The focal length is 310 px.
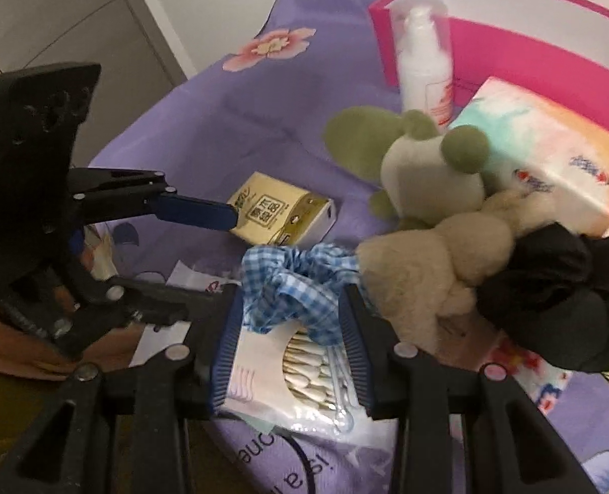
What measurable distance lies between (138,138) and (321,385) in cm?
41.5

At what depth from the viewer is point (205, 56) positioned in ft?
3.547

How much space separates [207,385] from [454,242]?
0.120 meters

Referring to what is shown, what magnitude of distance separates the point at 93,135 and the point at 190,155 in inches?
46.80

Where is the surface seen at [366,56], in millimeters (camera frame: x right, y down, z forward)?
(84, -242, 338)

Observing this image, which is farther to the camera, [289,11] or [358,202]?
[289,11]

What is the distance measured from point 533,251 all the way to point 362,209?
0.413 ft

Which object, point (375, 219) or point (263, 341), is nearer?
point (263, 341)

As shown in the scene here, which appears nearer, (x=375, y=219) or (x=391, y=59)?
(x=375, y=219)

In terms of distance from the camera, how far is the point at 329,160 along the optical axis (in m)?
0.254

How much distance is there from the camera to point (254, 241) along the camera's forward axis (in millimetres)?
204

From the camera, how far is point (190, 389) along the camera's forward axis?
0.071 metres

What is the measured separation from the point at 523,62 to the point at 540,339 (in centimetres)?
19.6

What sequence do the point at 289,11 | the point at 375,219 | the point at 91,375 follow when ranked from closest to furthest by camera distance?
the point at 91,375 → the point at 375,219 → the point at 289,11

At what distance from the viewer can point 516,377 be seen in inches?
4.45

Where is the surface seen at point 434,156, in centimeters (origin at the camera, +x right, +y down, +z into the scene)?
(7.5, -5.0, 16.0)

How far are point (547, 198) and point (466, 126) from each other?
60 millimetres

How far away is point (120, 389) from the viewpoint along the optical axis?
2.64 inches

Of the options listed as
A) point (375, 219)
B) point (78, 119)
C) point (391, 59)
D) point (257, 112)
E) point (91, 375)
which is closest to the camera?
point (91, 375)

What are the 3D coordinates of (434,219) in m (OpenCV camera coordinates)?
(0.077, -0.015, 0.172)

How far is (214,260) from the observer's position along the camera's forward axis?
23.2 cm

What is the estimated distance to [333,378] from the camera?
0.144 m

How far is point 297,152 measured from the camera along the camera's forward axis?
0.270m
